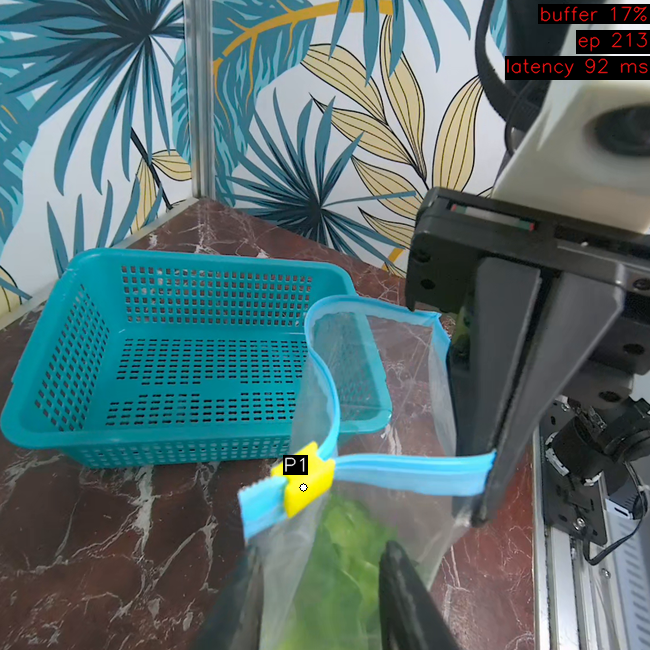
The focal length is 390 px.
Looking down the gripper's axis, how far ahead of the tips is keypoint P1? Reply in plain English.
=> 0.01 m in the pointing direction.
